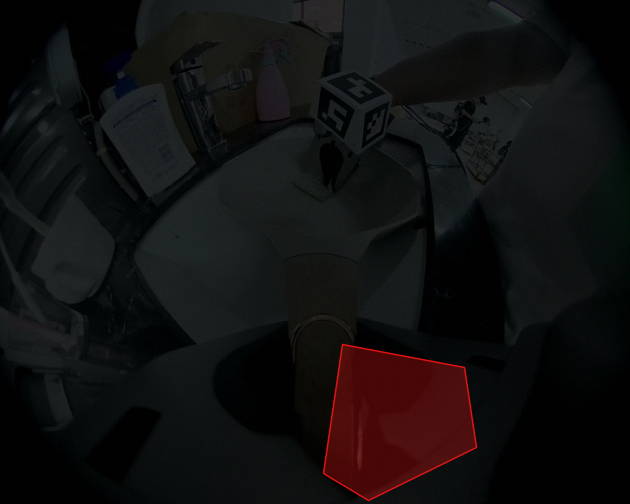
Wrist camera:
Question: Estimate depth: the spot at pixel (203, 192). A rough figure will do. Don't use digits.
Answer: one hundred ninety-two millimetres

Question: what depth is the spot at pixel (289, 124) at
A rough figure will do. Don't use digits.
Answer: two hundred ninety-six millimetres

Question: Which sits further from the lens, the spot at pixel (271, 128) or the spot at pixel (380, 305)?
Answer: the spot at pixel (271, 128)

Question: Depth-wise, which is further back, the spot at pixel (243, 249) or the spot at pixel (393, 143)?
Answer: the spot at pixel (393, 143)

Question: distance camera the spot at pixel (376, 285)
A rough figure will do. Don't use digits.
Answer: one hundred forty-two millimetres

